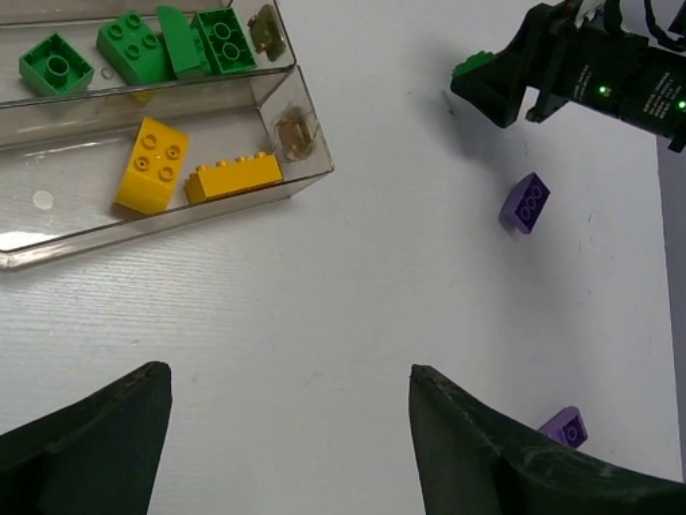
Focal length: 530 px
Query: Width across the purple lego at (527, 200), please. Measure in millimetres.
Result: roughly 37 millimetres
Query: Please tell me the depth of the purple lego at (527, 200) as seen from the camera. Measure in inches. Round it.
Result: roughly 22 inches
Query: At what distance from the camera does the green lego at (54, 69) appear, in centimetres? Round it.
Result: roughly 34 centimetres
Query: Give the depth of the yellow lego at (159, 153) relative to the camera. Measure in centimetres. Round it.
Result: roughly 34 centimetres
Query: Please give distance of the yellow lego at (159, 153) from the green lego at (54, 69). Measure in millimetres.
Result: roughly 89 millimetres
